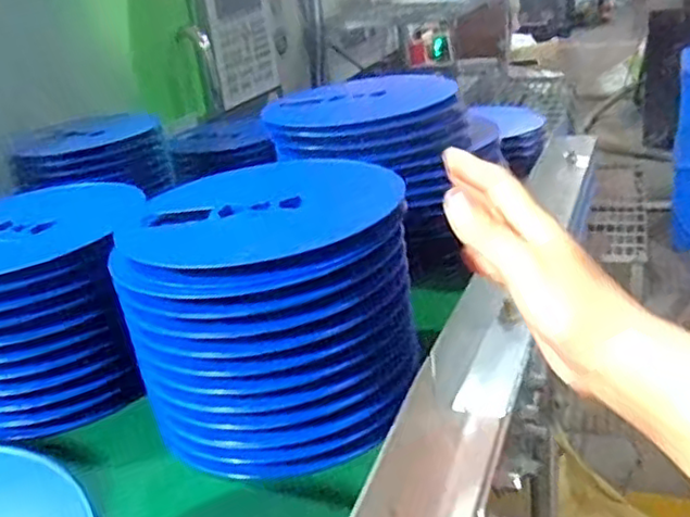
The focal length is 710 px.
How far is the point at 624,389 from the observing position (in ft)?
1.13

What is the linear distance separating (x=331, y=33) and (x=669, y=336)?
2.24 metres

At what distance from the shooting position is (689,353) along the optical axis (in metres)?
0.34

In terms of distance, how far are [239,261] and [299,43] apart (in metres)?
2.06

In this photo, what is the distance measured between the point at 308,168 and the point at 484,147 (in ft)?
0.76

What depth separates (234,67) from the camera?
1557 millimetres

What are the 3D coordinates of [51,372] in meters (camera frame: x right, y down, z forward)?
(-0.200, 0.077, 0.485)

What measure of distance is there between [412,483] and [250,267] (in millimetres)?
146

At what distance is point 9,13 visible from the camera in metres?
1.02

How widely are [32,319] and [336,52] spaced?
210.9cm

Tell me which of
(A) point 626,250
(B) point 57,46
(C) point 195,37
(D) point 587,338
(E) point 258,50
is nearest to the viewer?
(D) point 587,338

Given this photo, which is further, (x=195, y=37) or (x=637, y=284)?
(x=637, y=284)

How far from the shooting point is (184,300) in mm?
396

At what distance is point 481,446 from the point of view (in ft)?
1.27

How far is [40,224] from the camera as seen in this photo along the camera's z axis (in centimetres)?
50.6

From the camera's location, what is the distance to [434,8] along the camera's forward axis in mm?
2362

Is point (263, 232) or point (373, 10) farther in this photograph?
point (373, 10)

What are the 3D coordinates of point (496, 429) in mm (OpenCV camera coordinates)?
(85, 96, 400)

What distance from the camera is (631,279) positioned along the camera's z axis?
232.3 centimetres

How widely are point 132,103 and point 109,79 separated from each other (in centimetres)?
5.7

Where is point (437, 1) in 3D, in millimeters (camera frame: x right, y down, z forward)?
(304, -846, 2343)

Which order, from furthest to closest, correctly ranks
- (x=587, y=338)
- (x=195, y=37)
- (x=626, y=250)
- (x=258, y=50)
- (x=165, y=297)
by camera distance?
(x=626, y=250) > (x=258, y=50) > (x=195, y=37) > (x=165, y=297) > (x=587, y=338)
